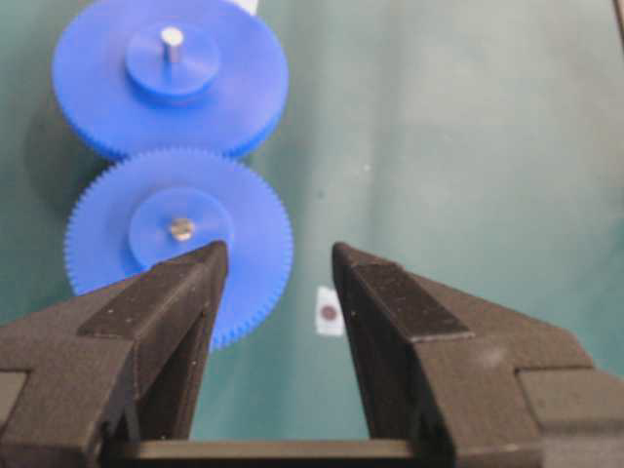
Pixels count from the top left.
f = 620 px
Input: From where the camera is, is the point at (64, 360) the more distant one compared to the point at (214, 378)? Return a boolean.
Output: false
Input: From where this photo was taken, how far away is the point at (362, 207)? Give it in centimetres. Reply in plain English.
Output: 44.3 cm or so.
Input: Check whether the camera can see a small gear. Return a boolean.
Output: true
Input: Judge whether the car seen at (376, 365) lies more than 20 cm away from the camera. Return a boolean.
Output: I can't find the car in this picture.
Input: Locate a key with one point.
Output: I can't spot any key.
